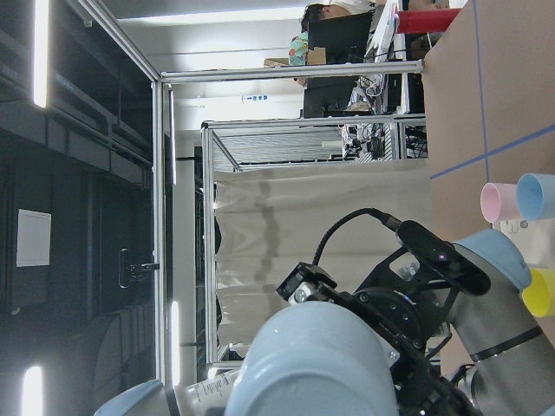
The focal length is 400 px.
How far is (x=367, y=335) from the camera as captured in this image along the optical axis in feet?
0.813

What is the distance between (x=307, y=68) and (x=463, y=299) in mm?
1100

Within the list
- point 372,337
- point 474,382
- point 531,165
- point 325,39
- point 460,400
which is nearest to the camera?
point 372,337

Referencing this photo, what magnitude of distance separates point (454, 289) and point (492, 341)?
75 millimetres

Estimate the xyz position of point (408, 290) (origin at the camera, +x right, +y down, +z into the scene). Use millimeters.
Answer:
(130, 84, 399)

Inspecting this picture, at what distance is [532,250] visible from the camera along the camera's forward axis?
30.44 inches

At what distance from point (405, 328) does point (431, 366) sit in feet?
0.135

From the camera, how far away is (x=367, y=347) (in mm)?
232

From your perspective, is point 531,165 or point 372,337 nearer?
point 372,337

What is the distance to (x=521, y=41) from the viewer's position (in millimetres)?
786

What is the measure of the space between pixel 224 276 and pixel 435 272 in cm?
163.6

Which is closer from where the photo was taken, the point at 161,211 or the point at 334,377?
the point at 334,377

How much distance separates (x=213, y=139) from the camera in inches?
86.69

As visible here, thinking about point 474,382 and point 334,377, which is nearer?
point 334,377

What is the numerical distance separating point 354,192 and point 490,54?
3.482ft

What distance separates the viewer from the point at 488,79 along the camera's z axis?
921 millimetres

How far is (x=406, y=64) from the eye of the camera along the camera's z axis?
4.415ft

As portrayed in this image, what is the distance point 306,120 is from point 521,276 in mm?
1760

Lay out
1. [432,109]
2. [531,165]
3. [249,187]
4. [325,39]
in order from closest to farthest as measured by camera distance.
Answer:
[531,165], [432,109], [249,187], [325,39]

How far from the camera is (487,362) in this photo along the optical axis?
16.06 inches

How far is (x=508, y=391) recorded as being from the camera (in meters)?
0.390

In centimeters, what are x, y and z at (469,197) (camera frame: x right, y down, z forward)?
(50.0, -2.5, 105.0)

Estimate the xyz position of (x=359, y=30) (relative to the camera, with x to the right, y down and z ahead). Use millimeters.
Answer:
(417, -909, 2069)
